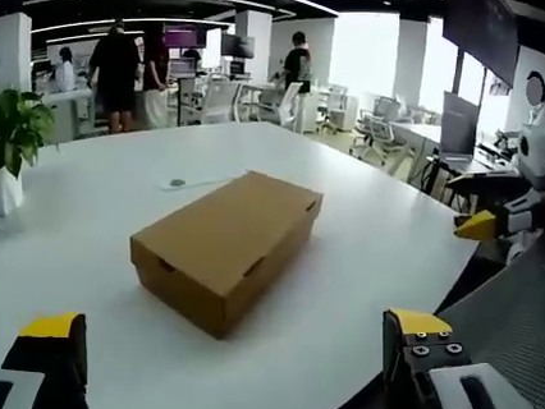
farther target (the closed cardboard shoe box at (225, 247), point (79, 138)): Point (79, 138).
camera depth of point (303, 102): 380 centimeters.
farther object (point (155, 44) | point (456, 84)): Point (155, 44).
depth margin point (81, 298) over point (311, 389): 4 centimeters.
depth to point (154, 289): 34 centimeters.
